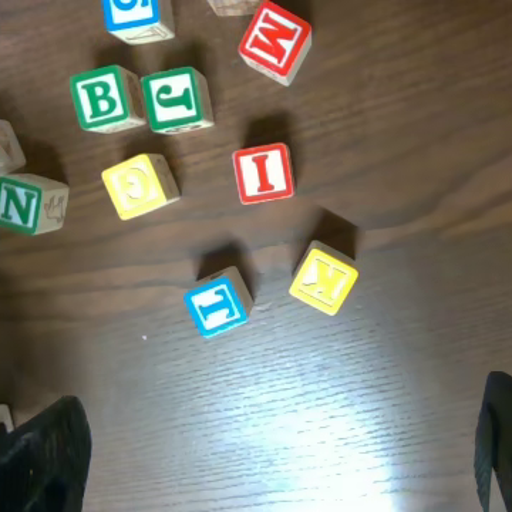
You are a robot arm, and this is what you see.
TCP lateral offset to the cube seen at <276, 44>	Right: 0.2 centimetres.
TCP lateral offset to the yellow block seen at <326, 276>	Right: 3.1 centimetres.
TCP lateral offset to the blue block seen at <215, 307>	Left: 3.3 centimetres.
TCP approach distance the blue block seen at <215, 307>	16.4 centimetres.
estimated depth of the yellow block seen at <326, 276>	26.4 centimetres.
the cube seen at <276, 44> up/down offset (gripper frame)	Up: 7.1 centimetres.
